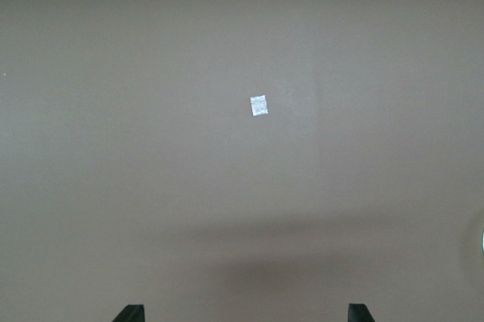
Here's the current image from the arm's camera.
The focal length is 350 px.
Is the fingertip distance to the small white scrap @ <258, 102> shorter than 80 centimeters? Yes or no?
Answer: yes
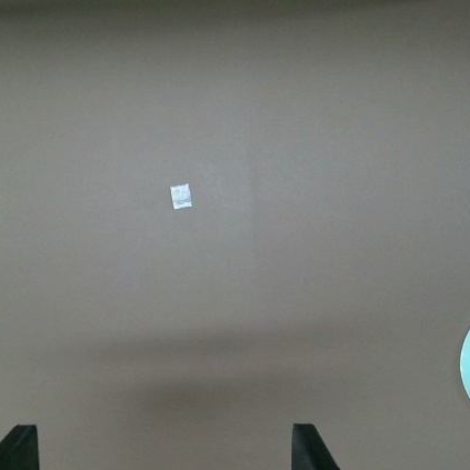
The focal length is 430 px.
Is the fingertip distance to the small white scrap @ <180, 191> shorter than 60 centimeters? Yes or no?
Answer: yes
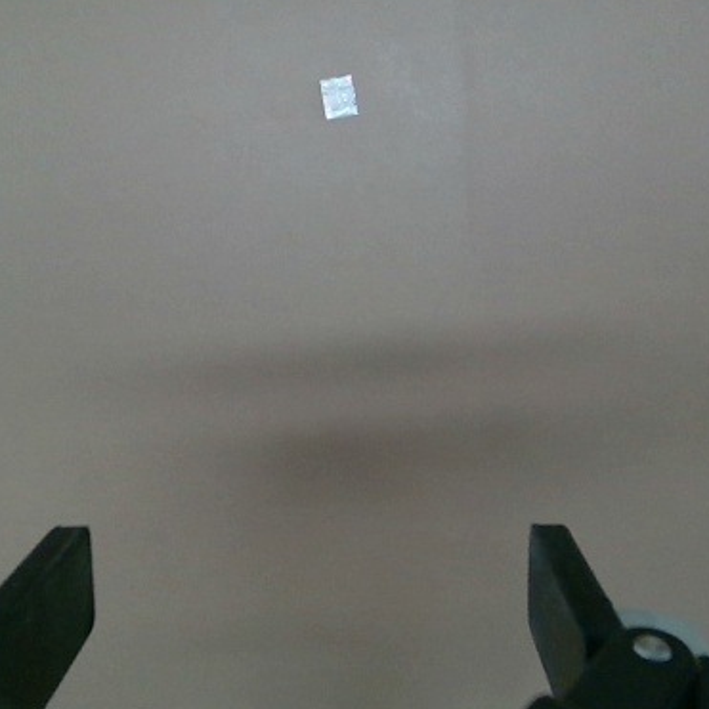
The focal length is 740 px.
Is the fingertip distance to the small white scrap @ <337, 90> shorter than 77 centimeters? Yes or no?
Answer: yes
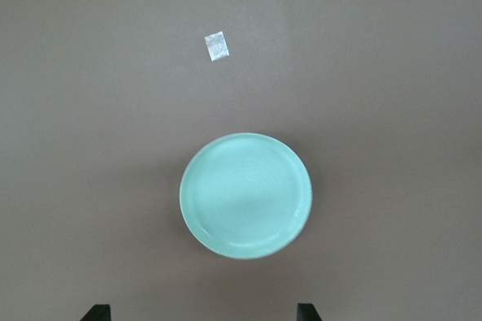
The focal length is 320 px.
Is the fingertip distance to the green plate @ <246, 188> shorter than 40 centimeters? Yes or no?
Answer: yes
